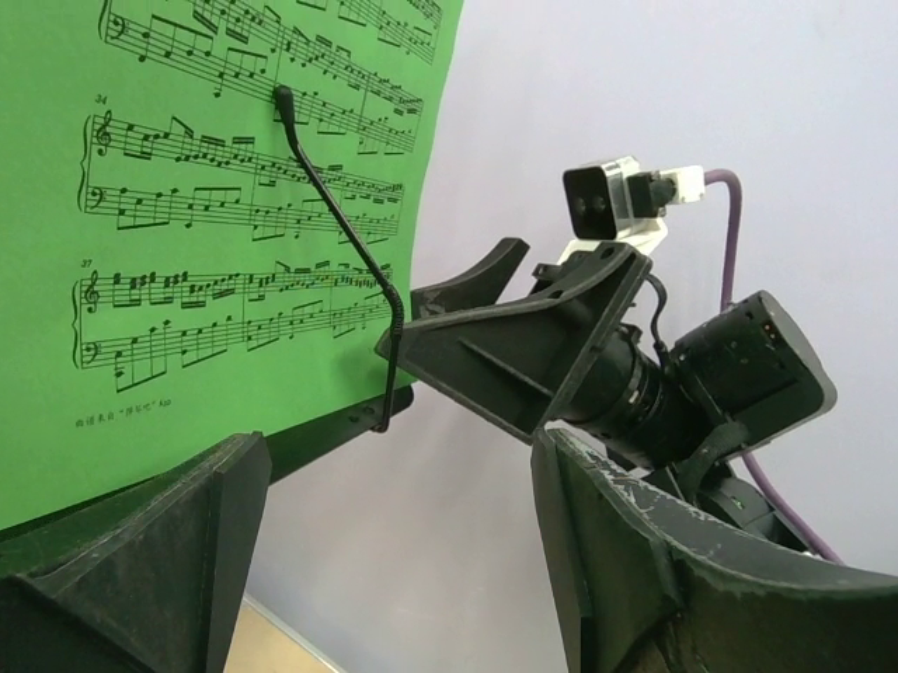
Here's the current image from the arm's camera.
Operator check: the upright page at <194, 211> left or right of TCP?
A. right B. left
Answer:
B
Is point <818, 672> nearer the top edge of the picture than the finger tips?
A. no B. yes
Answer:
A
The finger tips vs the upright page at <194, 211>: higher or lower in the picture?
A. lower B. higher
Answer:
A
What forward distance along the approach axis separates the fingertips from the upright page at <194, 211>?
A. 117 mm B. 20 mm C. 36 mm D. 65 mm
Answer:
D
